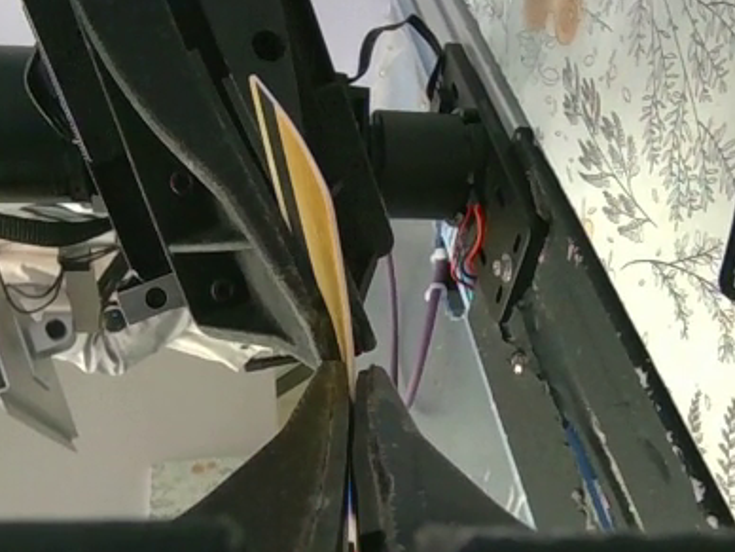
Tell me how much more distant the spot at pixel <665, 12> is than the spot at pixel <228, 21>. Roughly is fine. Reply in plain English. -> Close to 4in.
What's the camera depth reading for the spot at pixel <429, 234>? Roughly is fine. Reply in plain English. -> It's roughly 23in from the lens.
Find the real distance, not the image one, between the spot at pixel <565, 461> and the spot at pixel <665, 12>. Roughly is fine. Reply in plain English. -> It's about 8in.
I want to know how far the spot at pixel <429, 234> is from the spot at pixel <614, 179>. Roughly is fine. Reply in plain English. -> Around 10in.
